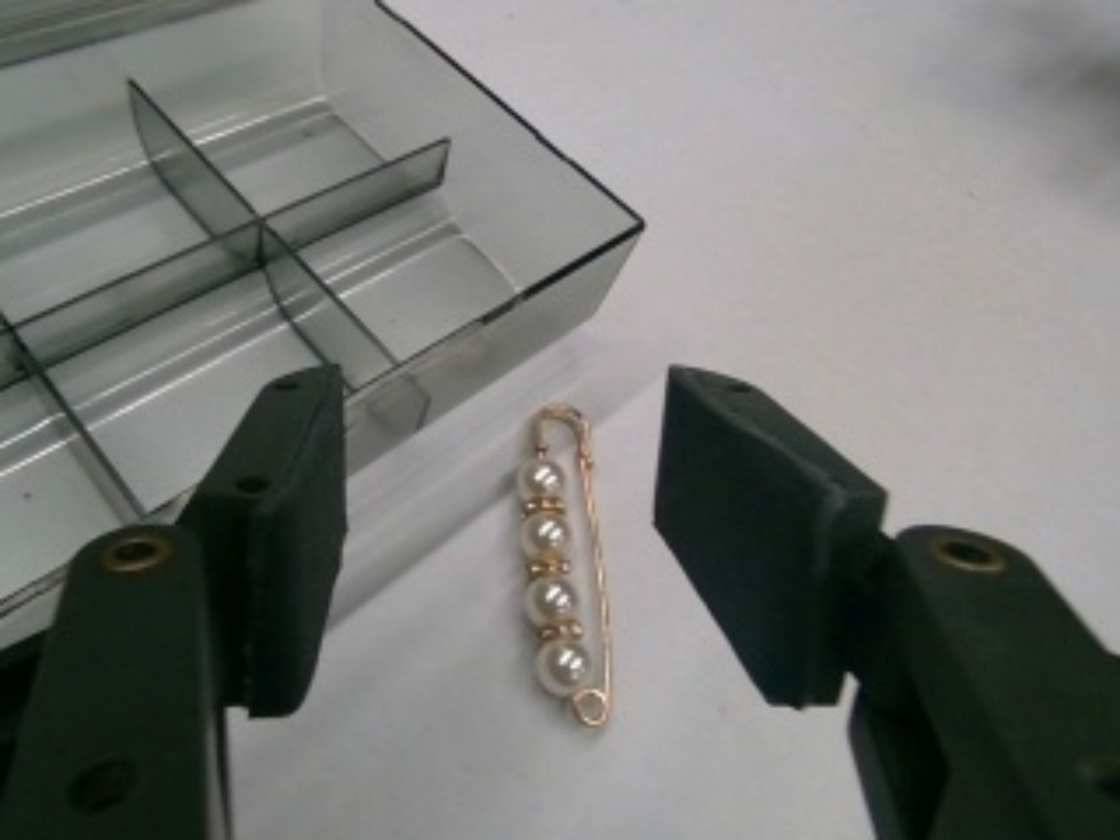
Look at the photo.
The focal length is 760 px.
Query: How long is the pearl-and-gold earring please?
A: 7.3 cm B: 4.1 cm C: 2.3 cm
Result: A
Query: Please tell me the depth of the pearl-and-gold earring as seen from the camera.
A: 15.3 cm B: 9.5 cm
Result: A
